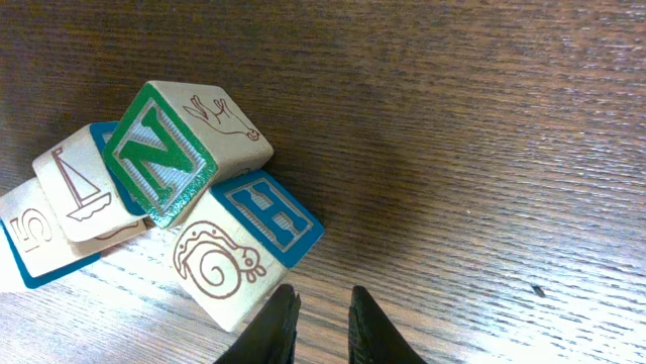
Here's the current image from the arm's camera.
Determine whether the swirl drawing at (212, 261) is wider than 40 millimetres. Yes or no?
No
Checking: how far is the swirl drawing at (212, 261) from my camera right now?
8.8 centimetres.
